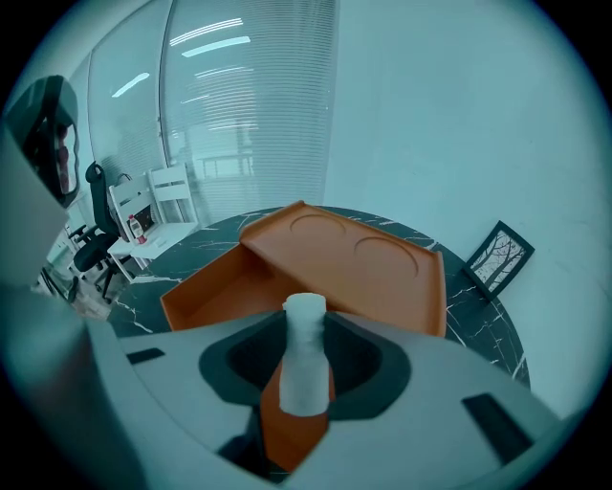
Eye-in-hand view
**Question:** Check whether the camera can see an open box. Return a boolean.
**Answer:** true

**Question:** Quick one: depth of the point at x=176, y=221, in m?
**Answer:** 0.951

